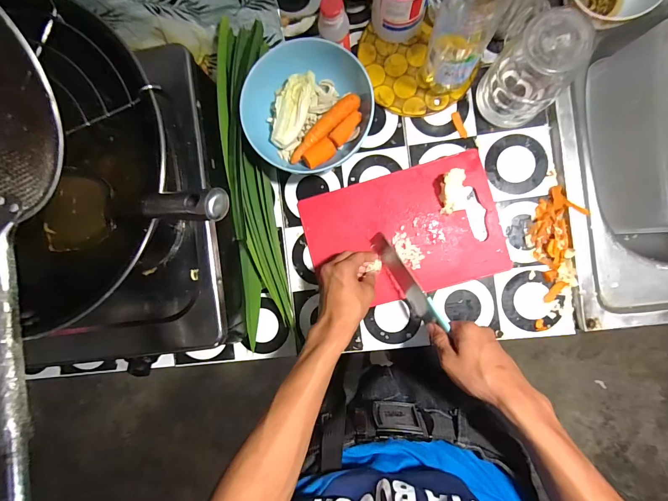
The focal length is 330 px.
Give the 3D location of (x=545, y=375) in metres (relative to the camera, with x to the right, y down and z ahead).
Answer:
(0.742, 0.442, 1.159)

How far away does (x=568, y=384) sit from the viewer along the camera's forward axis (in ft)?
3.857

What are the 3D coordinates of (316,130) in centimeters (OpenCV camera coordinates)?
(-2.5, -16.5, 45.5)

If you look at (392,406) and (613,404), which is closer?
(392,406)

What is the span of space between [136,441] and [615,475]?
5.857 ft

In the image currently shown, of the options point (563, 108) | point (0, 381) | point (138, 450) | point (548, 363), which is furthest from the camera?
point (138, 450)

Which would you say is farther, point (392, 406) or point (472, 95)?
point (472, 95)

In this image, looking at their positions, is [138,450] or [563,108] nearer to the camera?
[563,108]

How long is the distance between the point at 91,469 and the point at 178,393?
45.3cm

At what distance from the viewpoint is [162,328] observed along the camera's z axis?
520 millimetres

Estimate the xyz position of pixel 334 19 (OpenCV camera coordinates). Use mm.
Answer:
(0, -281, 401)

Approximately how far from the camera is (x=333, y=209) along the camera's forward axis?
50.0 cm

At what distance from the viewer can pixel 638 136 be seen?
0.445 meters

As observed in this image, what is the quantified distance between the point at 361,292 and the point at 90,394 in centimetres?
149.4

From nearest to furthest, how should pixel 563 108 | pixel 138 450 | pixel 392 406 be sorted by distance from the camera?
pixel 392 406 → pixel 563 108 → pixel 138 450

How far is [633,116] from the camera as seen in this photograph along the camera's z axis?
450mm

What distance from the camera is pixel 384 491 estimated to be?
29.1 centimetres

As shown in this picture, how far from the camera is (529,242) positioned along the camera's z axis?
46.7 cm

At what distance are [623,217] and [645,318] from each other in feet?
0.482

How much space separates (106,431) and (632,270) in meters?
1.779

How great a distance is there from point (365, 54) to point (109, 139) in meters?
0.357

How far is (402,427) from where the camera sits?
0.364 m

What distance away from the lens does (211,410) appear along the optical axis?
1381 mm
